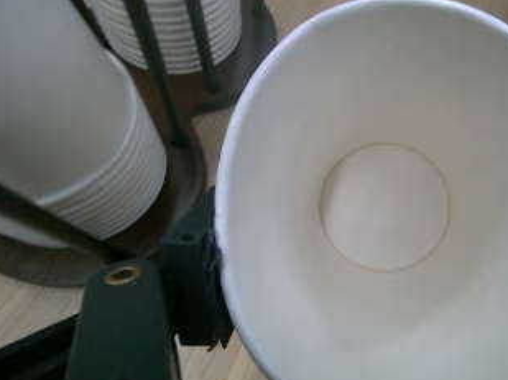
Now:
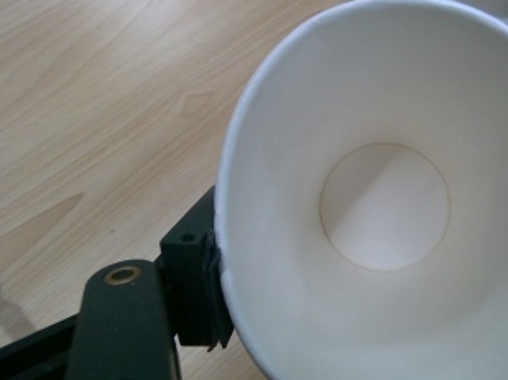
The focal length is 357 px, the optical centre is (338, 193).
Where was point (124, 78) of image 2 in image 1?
out of view
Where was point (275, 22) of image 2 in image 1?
out of view
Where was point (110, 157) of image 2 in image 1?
out of view
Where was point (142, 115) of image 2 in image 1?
out of view
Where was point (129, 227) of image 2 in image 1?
out of view
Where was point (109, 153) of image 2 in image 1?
out of view
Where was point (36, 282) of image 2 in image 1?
out of view
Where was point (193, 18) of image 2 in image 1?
out of view
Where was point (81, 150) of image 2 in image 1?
out of view
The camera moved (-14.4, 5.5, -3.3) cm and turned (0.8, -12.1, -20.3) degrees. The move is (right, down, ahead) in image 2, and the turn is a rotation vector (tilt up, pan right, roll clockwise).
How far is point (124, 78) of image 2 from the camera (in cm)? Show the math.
In image 1: out of view, so can't triangulate
Depth by eye ≈ 19.7 cm
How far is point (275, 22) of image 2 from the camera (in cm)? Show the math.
In image 1: out of view, so can't triangulate
Depth by eye ≈ 22.4 cm
